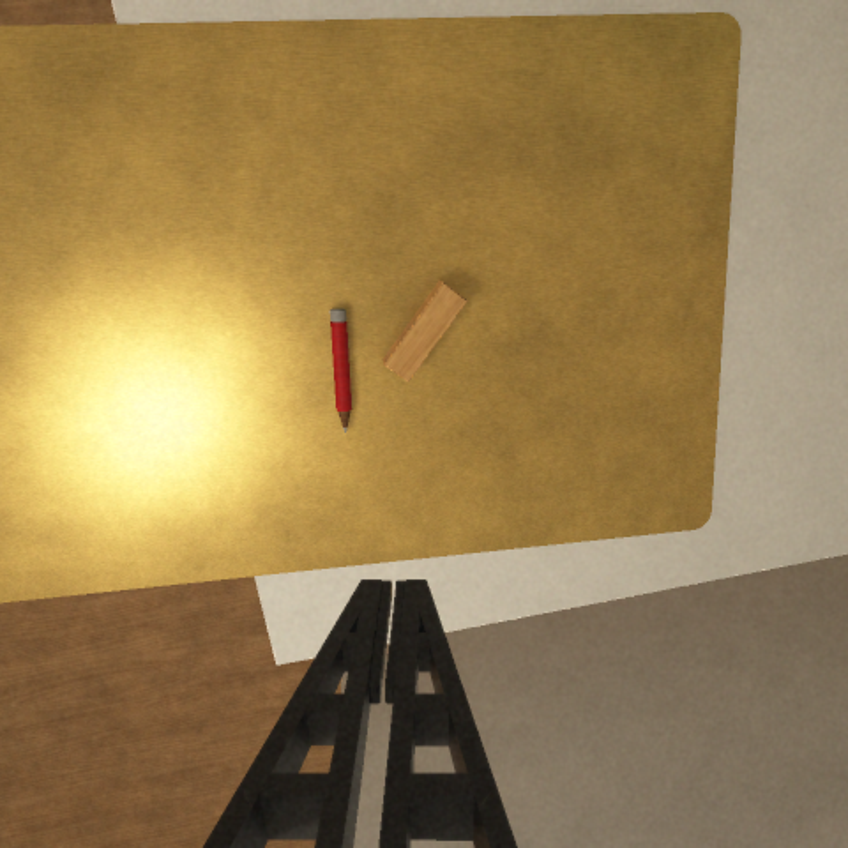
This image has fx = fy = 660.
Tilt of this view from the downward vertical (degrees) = 16
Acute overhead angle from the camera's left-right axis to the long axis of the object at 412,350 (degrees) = 54
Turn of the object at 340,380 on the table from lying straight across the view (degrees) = 88
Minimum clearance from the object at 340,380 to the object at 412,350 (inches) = 0.9
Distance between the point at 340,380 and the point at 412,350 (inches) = 2.1
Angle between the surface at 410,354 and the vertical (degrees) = 90
